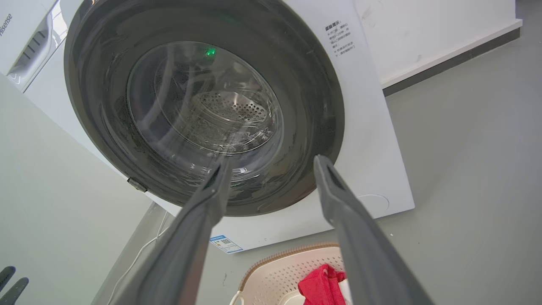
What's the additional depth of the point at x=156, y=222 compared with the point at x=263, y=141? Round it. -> 34 inches
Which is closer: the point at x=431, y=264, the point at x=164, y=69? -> the point at x=164, y=69
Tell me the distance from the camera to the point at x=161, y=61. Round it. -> 14 inches
